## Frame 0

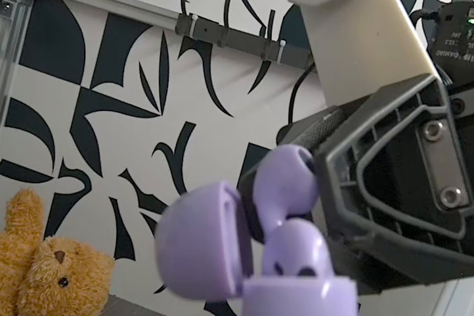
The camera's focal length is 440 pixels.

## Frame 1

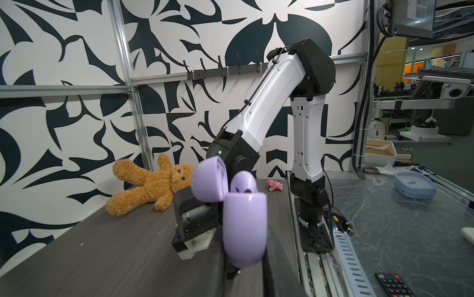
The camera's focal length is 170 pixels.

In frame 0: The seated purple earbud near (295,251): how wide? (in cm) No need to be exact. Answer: 1
